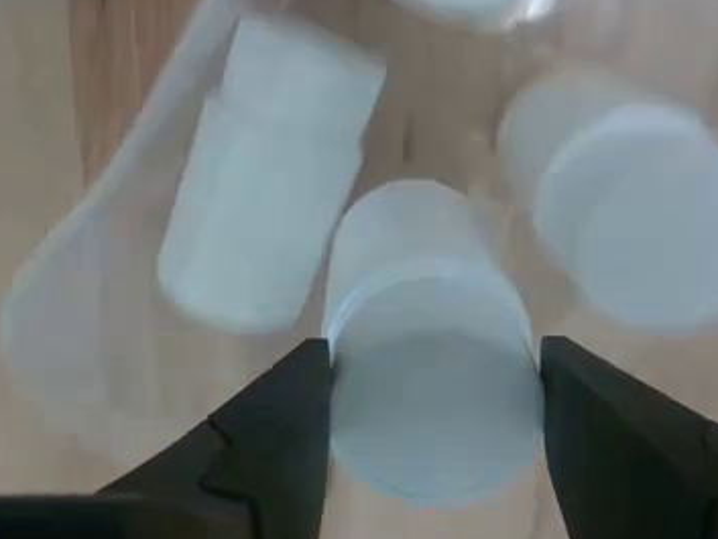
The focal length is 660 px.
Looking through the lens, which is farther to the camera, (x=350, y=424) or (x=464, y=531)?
(x=464, y=531)

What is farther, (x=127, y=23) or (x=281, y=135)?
(x=127, y=23)

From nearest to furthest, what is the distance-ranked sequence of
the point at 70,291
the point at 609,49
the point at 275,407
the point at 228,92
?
the point at 275,407 < the point at 228,92 < the point at 609,49 < the point at 70,291

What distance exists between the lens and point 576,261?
0.387 ft

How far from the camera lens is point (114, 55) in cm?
17.9

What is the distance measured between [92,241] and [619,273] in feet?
0.51

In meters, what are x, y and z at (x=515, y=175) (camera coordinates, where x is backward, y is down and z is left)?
(-0.161, -0.023, -0.039)

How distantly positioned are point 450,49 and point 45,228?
131mm

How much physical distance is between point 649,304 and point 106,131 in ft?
0.49

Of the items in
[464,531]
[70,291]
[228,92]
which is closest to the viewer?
[228,92]

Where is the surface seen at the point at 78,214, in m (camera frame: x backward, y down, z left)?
(-0.199, -0.017, 0.084)

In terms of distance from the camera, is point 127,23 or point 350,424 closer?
point 350,424

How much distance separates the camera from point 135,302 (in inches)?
8.32

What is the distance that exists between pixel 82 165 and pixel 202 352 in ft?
0.23

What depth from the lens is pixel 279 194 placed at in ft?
0.49

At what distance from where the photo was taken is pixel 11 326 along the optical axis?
217mm

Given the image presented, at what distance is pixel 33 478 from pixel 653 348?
0.733 feet

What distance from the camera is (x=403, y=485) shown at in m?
0.11

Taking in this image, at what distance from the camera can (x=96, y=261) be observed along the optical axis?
206 mm

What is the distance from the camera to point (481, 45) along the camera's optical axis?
0.569 ft

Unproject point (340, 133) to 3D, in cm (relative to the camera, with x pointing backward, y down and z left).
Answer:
(-14.7, -3.0, 0.4)

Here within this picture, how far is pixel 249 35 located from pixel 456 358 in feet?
0.27

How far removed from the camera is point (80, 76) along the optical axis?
0.18 meters
